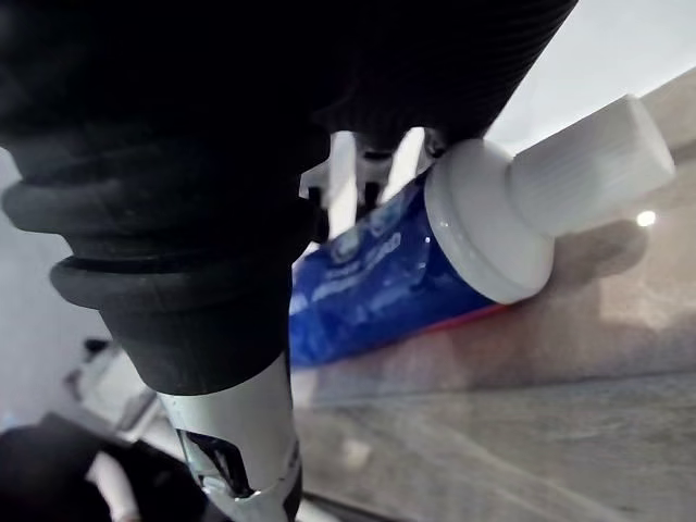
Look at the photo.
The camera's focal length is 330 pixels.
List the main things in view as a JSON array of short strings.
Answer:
["black and white robot gripper parts", "blue tube with a white cap", "grey-brown surface"]
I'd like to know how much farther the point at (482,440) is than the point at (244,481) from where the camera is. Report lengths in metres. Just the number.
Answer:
0.033
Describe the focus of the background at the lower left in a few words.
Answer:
Blurry and out of focus.
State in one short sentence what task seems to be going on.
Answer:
A robot hand seems to be reaching for or grasping a blue tube with a white cap.
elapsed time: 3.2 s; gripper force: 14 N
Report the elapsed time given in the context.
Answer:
3.2 s
